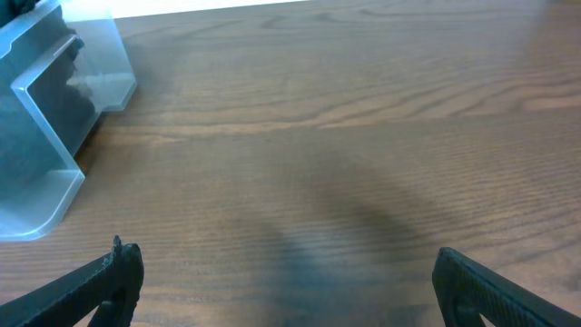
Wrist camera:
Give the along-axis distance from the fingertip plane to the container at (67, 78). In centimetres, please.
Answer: 22.3cm
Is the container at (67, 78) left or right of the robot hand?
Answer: Left
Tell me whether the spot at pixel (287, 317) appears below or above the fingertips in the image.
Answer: Below
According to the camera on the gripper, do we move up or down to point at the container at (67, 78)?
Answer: Up
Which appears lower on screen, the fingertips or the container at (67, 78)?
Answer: The fingertips
